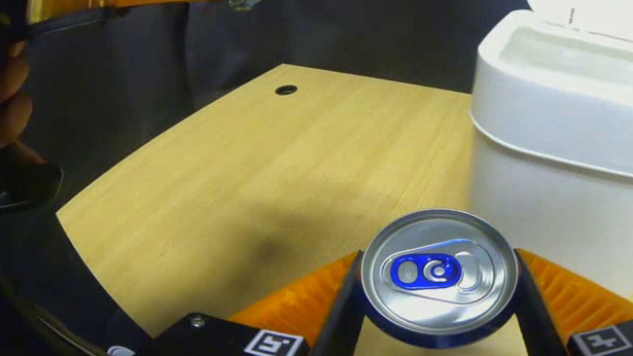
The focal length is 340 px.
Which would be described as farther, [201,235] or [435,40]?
[435,40]

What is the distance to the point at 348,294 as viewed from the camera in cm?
12.0

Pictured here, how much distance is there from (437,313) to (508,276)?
0.032 m

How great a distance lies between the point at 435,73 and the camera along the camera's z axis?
1.925ft

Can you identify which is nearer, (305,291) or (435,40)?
(305,291)

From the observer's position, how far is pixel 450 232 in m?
0.125

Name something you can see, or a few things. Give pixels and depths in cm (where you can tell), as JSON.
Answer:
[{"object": "pop can", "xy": [438, 275], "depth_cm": 11.7}, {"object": "desktop", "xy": [266, 170]}]

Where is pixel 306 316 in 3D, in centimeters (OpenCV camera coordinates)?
(-0.8, 5.5, 10.8)

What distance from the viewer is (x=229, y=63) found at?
0.791 meters

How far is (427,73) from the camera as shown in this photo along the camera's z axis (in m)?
0.600

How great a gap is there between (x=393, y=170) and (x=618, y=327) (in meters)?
0.367

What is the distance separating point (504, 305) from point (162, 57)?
2.659 feet

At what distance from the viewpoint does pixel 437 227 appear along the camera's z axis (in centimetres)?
12.7

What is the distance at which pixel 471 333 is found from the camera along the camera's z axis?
0.334 ft

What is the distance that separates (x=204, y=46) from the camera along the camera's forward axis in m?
0.756

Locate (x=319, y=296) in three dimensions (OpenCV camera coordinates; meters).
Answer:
(-0.002, 0.052, 0.122)

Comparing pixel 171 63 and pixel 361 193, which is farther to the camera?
pixel 171 63

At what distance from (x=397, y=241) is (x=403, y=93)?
0.524 meters
